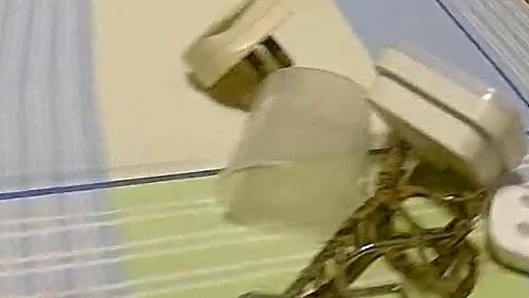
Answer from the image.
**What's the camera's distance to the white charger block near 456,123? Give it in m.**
0.251 m

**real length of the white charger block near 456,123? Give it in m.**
0.067 m

